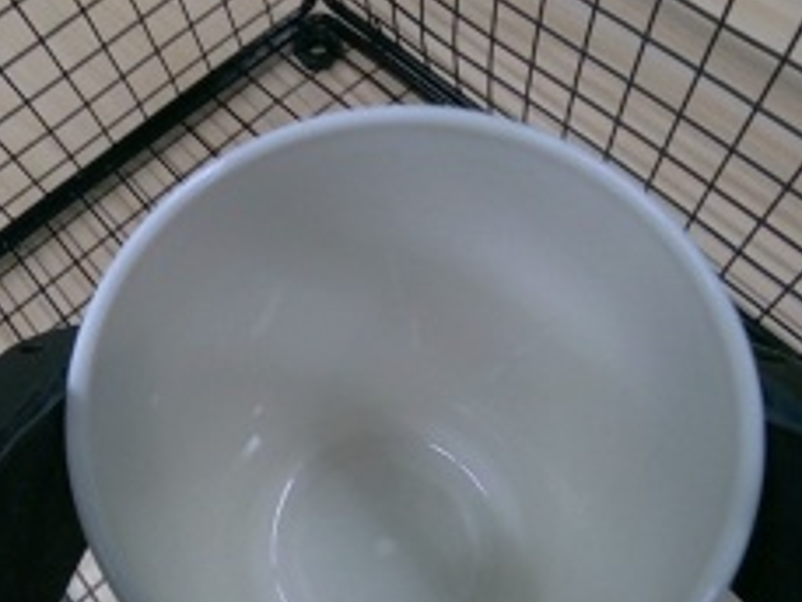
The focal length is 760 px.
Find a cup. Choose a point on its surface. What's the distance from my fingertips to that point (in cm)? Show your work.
Where the fingertips would meet: at (370, 355), depth ≈ 11.2 cm
Cup: at (408, 418), depth ≈ 11.5 cm
Ahead = object depth − fingertip depth = 11.5 − 11.2 = 0.3 cm
Right of the fingertips ≈ 0.6 cm
Down from the fingertips ≈ 1.0 cm
Total distance = √(ahead² + right² + down²) = √(0.3² + 0.6² + 1.0²) = 1.2 cm
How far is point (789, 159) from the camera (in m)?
0.201
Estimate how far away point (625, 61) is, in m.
0.221
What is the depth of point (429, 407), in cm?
11.3
